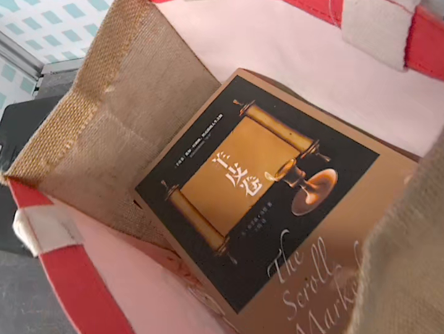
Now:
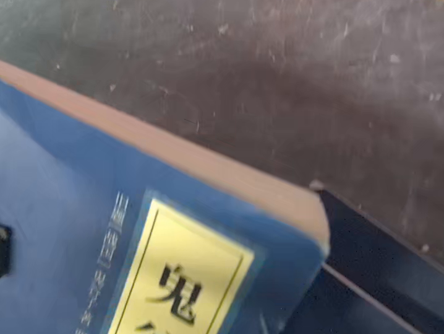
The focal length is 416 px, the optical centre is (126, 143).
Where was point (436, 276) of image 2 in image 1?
out of view
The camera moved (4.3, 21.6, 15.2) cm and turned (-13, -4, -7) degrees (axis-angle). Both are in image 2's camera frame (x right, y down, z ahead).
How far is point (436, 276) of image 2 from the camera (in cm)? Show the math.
Same point in image 1: out of view, so can't triangulate
Depth by eye ≈ 14.4 cm
